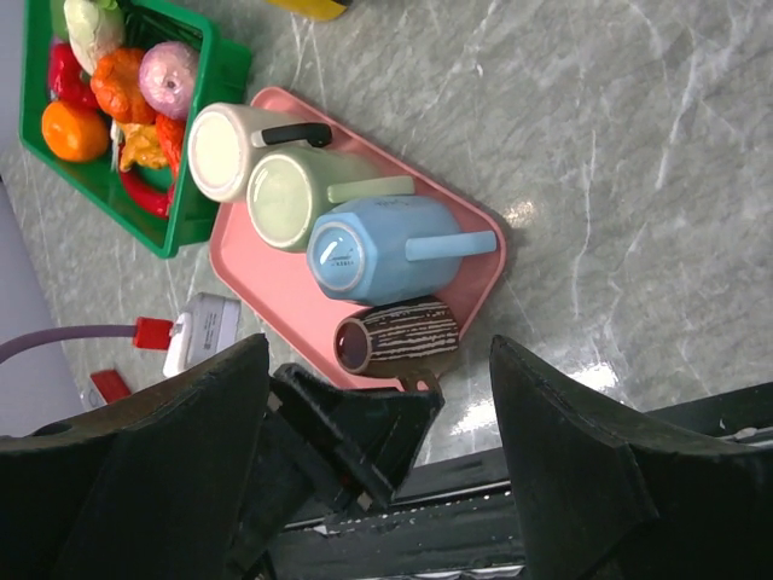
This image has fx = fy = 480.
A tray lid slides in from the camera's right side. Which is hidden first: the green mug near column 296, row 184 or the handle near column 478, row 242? The handle.
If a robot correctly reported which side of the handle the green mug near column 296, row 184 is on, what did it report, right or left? Left.
